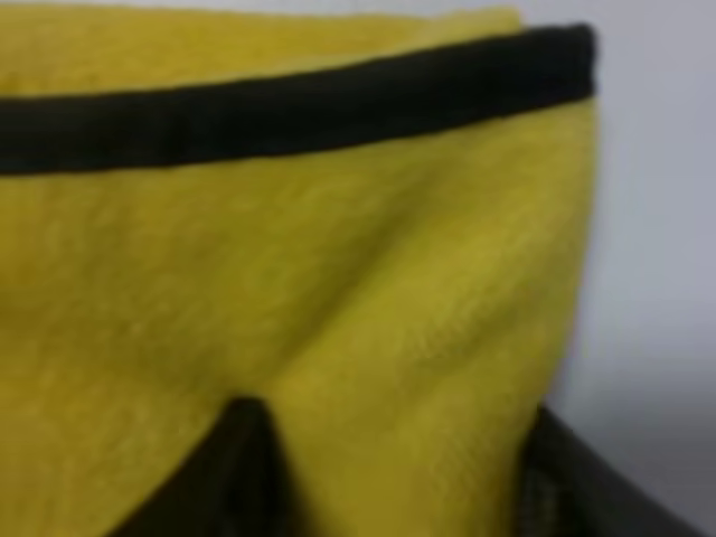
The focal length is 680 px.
Could you check if pixel (307, 25) is closer to the camera than 0.2 meters? Reply YES or NO.
Answer:
YES
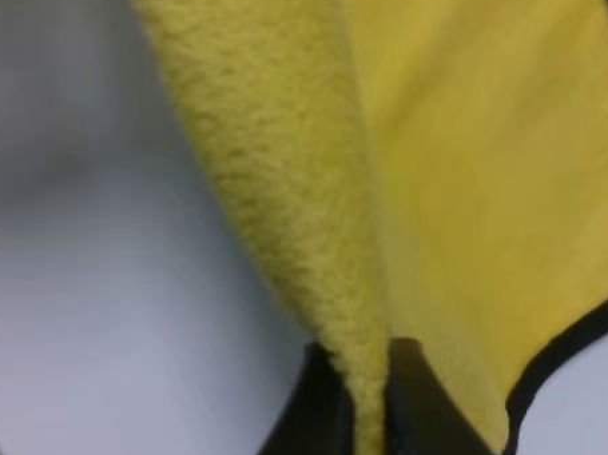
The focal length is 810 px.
Could you check if pixel (197, 260) is closer to the camera than 0.5 meters? Reply YES or NO.
Answer:
YES
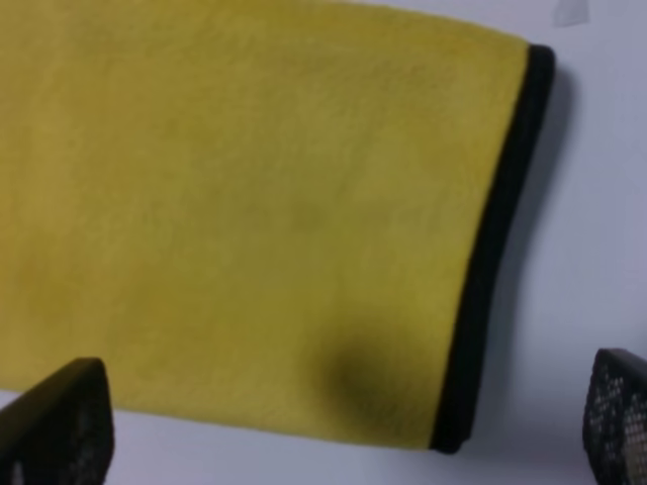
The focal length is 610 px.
Could you check if pixel (313, 170) is closer to the camera than 0.09 meters? Reply YES or NO.
Answer:
NO
